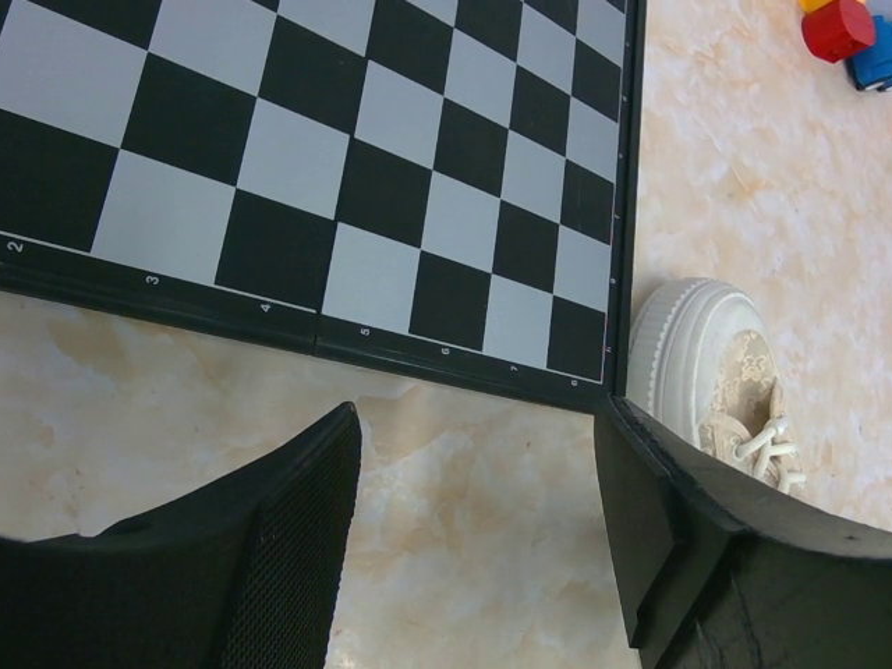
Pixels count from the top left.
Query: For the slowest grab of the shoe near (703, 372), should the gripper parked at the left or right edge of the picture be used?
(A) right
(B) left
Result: B
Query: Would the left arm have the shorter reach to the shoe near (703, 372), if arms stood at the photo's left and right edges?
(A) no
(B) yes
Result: A
